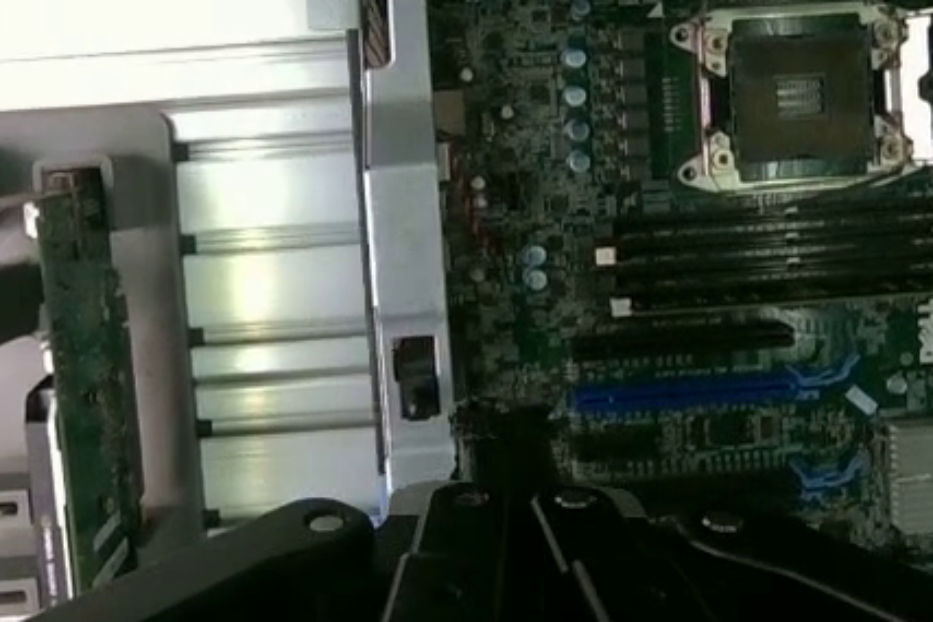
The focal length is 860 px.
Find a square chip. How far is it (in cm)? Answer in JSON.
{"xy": [798, 88], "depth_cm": 34.5}
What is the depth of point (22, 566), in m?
0.347
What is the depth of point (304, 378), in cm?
36.4
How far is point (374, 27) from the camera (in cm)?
21.1
